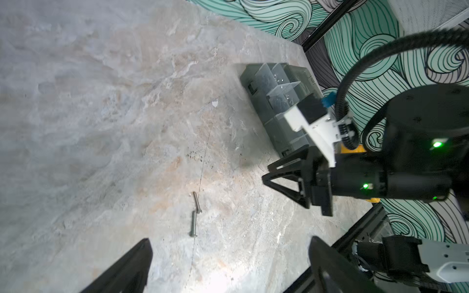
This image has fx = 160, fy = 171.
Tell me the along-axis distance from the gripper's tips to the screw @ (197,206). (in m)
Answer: About 0.15 meters.
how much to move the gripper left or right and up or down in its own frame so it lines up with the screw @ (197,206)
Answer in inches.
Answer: Left by 2 inches / down by 5 inches.
